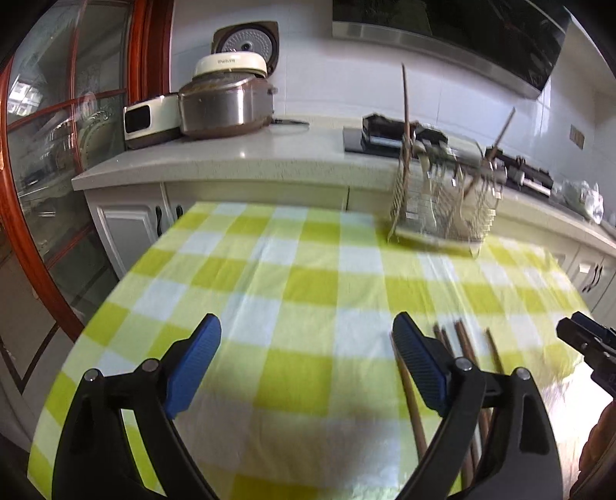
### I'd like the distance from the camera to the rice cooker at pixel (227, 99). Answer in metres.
0.484 metres

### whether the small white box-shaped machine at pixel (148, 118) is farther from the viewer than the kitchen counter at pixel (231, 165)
Yes

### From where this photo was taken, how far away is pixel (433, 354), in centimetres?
7.5 centimetres

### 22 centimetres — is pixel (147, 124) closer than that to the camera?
No

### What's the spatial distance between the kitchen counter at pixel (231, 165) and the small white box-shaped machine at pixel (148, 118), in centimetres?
49.1 centimetres

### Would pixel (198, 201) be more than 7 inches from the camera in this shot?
Yes

